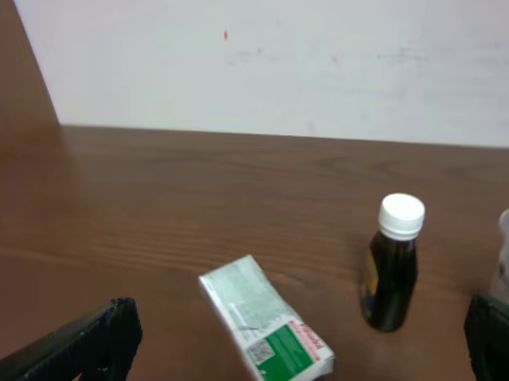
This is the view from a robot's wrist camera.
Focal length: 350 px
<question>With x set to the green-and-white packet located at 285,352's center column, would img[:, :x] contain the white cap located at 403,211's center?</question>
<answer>no</answer>
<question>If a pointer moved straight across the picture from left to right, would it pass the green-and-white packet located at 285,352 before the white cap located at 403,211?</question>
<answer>yes</answer>
